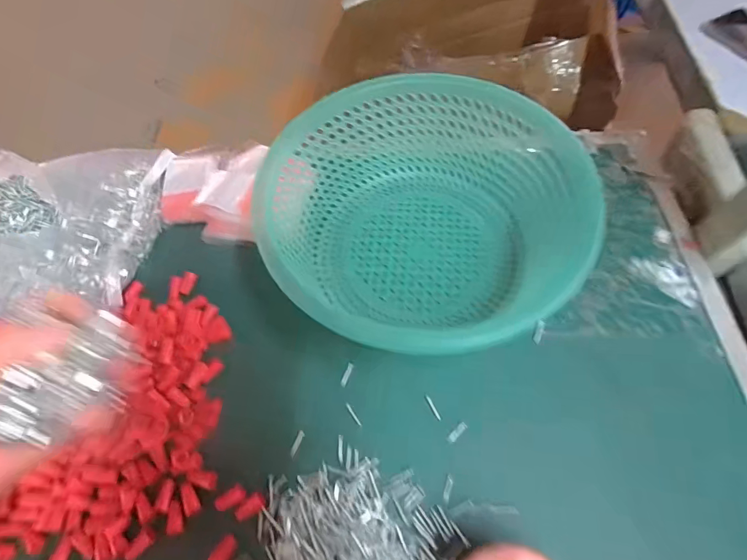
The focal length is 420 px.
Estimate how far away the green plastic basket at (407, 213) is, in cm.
38.5
